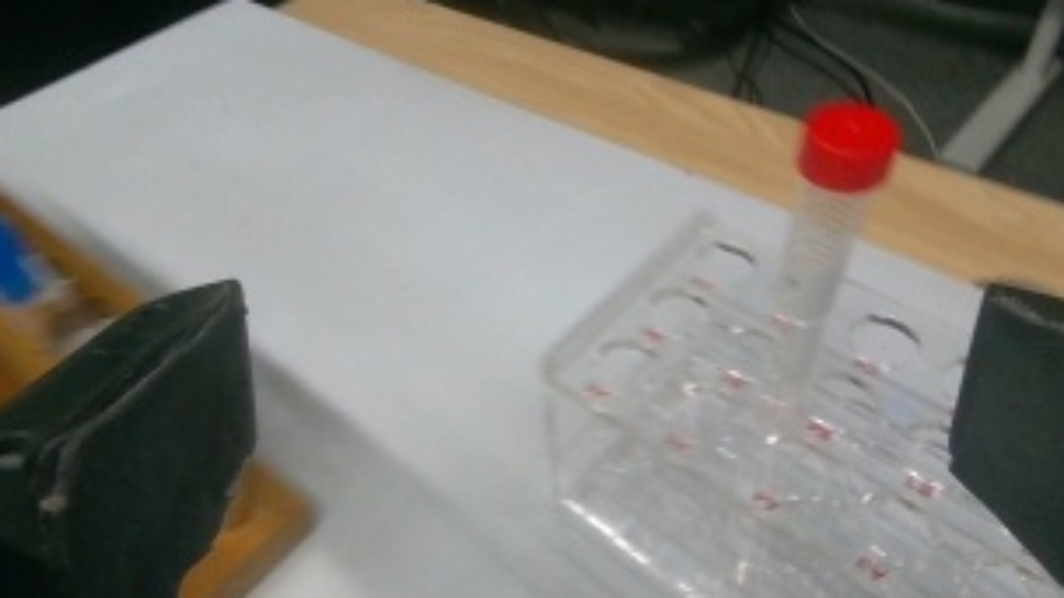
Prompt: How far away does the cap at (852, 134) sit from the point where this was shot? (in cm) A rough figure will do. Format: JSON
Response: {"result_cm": 17}

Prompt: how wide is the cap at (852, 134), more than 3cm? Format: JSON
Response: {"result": false}

